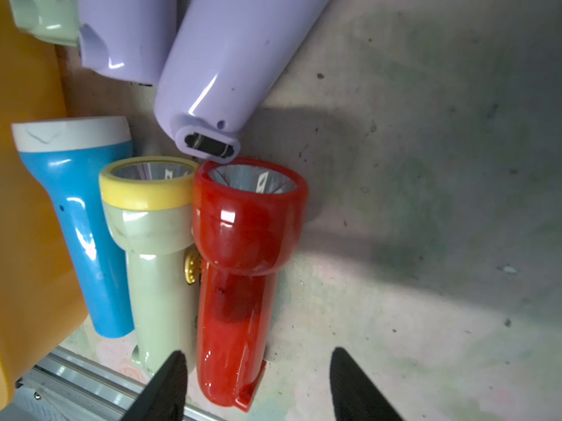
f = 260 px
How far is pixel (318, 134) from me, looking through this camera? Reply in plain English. Pixel (318, 134) sits about 4.6 inches away.
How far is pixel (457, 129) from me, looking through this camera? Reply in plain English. Pixel (457, 129) sits about 4.1 inches away.
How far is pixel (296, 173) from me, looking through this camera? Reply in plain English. Pixel (296, 173) sits about 4.8 inches away.
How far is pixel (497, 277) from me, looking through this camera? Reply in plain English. Pixel (497, 277) sits about 4.5 inches away.
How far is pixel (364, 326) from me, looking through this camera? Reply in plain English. Pixel (364, 326) sits about 5.4 inches away.
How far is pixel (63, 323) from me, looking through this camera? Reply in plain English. Pixel (63, 323) sits about 5.8 inches away.
